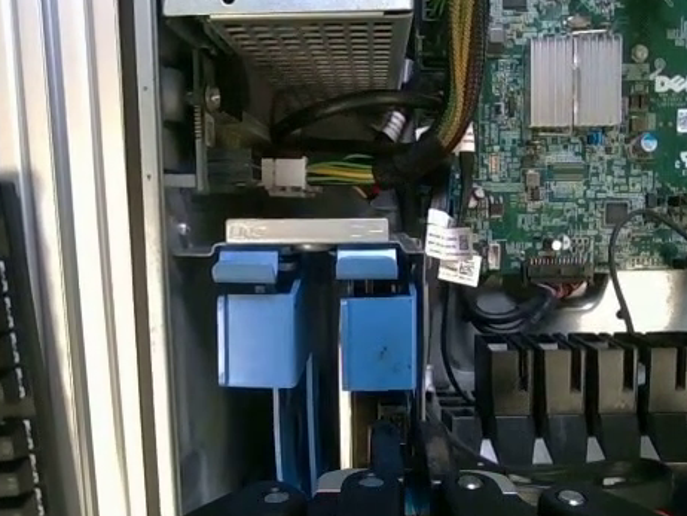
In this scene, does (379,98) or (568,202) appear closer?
(379,98)

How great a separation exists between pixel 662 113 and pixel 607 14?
56 mm

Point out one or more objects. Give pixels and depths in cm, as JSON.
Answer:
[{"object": "disk", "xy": [378, 333], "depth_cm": 16.1}, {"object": "finned bright-metal heat sink", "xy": [576, 76], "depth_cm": 27.8}]

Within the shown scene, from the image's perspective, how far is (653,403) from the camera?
222mm

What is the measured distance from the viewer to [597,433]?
0.734 ft

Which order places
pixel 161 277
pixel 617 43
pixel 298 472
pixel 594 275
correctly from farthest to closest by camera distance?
pixel 594 275, pixel 617 43, pixel 298 472, pixel 161 277

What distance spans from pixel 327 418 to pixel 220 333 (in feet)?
0.213

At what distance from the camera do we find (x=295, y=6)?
146 mm

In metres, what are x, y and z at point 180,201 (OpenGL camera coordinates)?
(-0.044, 0.015, -0.160)

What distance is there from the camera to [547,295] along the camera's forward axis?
0.947ft

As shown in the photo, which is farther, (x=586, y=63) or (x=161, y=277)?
(x=586, y=63)

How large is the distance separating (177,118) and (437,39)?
0.532 ft

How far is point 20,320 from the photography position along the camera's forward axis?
315 millimetres

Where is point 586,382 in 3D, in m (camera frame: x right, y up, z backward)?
(0.096, -0.049, -0.226)

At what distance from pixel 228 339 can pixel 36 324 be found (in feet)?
0.694

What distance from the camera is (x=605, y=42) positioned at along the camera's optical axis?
27.6cm

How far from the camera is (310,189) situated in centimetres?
23.5

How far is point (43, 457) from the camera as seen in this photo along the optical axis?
0.325 m
